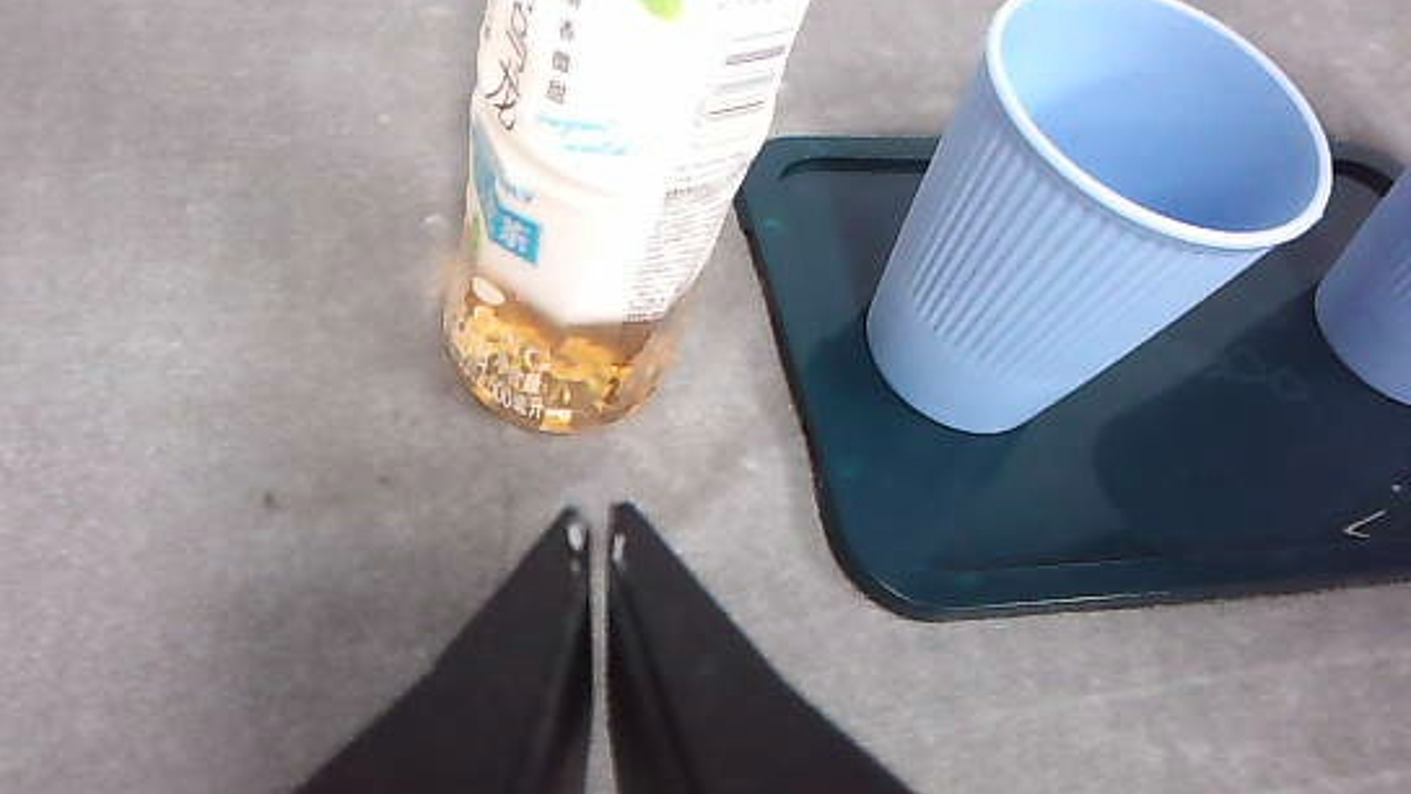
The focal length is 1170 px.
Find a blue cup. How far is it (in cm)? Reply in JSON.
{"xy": [1126, 156], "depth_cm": 31.8}
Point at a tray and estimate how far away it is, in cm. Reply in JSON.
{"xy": [1222, 465], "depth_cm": 34.6}
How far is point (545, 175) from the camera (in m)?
0.25
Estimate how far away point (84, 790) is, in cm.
24.7
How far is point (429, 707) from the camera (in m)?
0.08
